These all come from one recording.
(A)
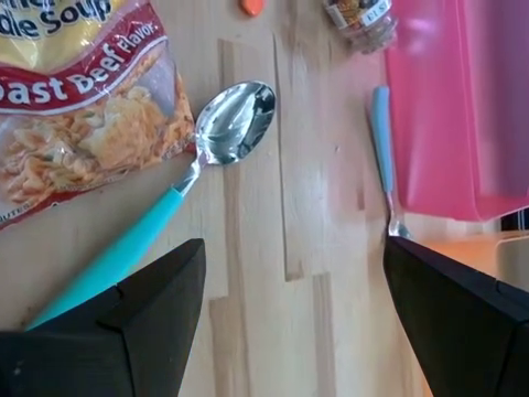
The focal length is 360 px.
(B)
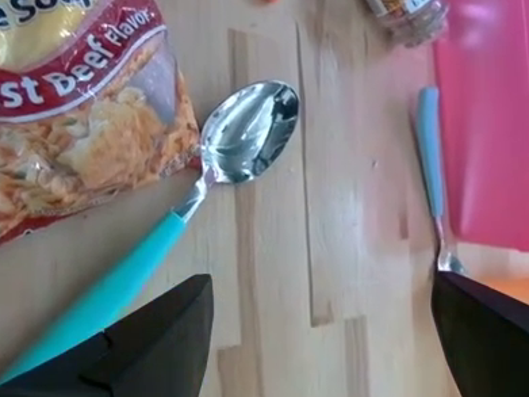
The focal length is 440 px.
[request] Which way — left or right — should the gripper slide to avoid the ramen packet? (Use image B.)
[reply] right
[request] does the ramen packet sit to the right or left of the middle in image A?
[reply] left
